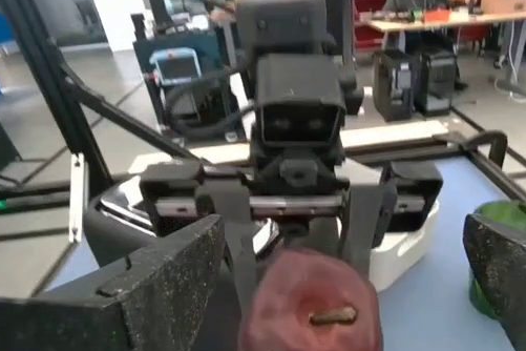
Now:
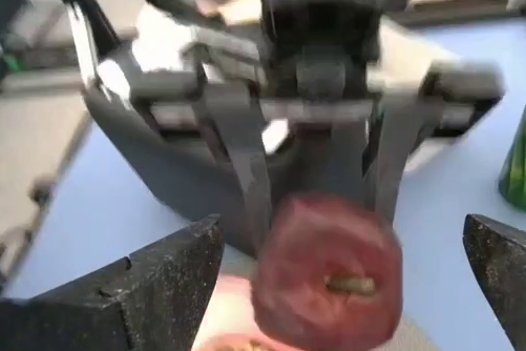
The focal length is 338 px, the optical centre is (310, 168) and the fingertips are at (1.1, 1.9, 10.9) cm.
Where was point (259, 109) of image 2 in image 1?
[249, 201]
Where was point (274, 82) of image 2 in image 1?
[261, 180]
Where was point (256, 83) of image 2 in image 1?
[247, 180]
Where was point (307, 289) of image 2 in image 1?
[293, 319]
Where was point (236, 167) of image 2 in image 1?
[227, 239]
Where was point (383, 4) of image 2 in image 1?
[342, 109]
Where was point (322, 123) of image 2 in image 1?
[301, 216]
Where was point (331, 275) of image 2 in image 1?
[314, 312]
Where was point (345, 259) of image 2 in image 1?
[327, 293]
